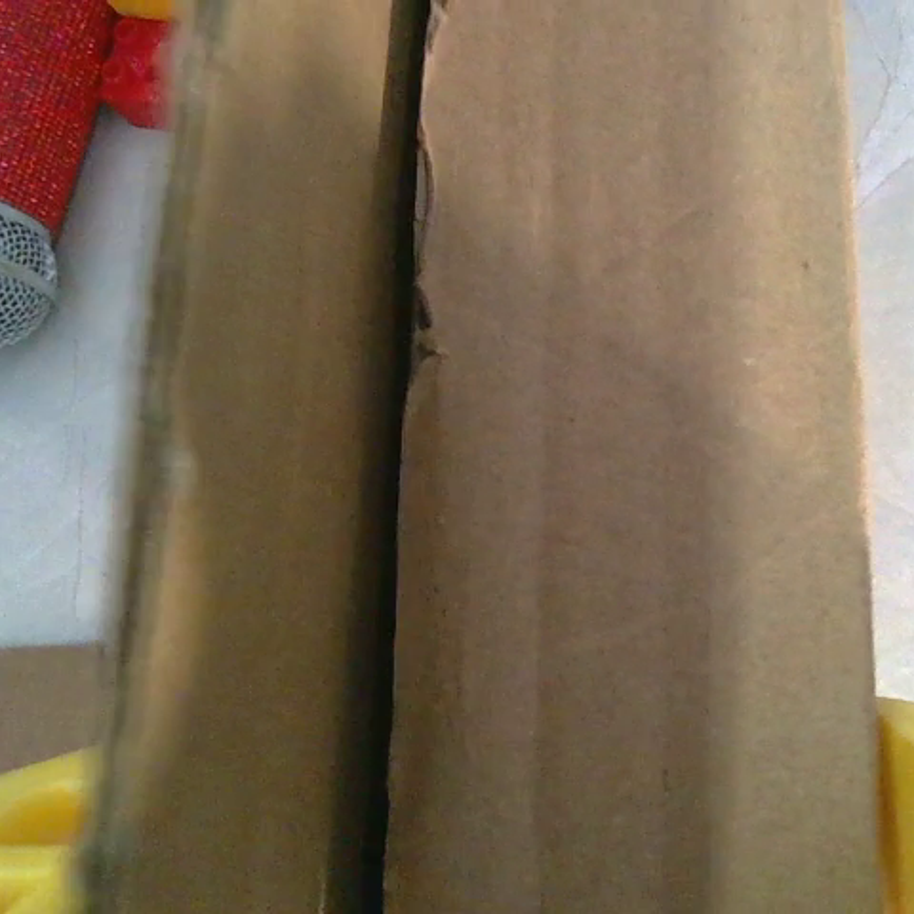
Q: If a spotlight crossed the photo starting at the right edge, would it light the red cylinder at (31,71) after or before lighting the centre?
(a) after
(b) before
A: a
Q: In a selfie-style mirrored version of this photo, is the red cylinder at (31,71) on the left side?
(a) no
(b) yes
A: a
